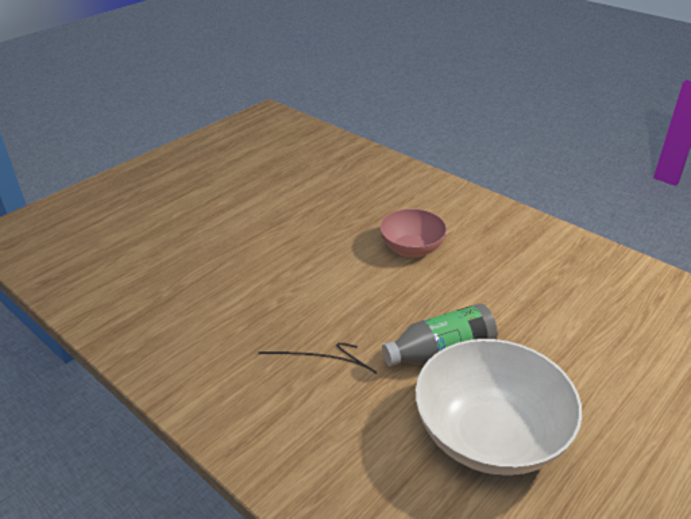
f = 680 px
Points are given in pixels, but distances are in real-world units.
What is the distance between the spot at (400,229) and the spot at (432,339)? approximately 30.0 cm
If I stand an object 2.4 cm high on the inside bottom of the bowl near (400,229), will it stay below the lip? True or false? true
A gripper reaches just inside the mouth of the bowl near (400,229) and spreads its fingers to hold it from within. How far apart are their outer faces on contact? approximately 10.3 cm
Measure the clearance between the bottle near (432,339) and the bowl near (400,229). approximately 14.3 cm
